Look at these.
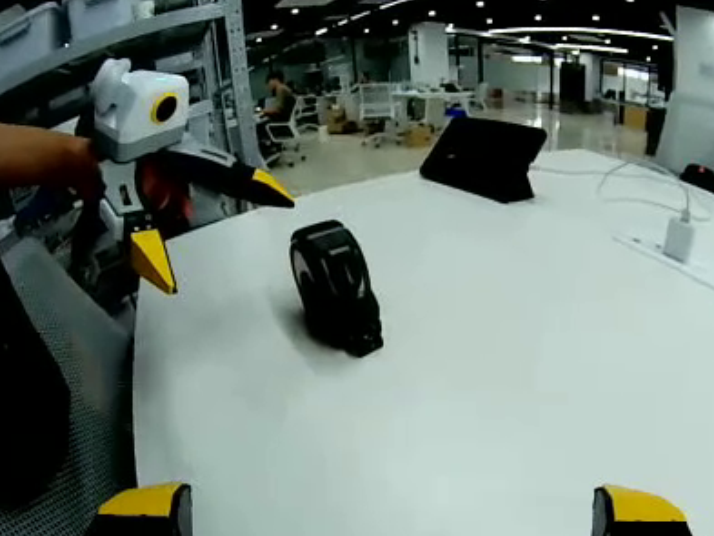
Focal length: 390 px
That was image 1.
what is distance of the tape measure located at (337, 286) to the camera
It's roughly 28.6cm from the lens.
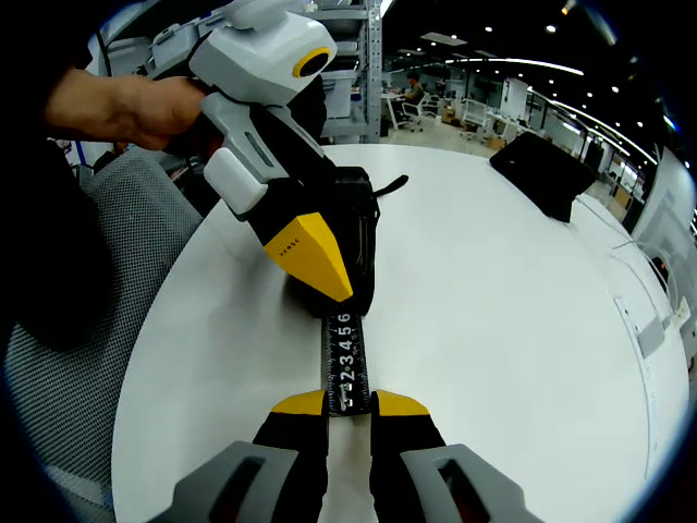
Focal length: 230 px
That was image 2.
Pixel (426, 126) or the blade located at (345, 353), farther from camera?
I think pixel (426, 126).
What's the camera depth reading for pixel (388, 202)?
It's about 27.6cm away.
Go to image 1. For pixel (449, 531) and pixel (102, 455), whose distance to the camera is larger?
It would be pixel (102, 455).
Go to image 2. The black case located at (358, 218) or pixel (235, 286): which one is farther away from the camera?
The farther one is pixel (235, 286).
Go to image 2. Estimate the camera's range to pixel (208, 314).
I'd estimate 16.9cm.
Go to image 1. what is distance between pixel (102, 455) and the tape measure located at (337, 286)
The distance is about 23.4cm.
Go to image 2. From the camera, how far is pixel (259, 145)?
Looks like 10.9cm.
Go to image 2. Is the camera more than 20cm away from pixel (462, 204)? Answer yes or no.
Yes
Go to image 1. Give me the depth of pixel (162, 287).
23.8cm, roughly.
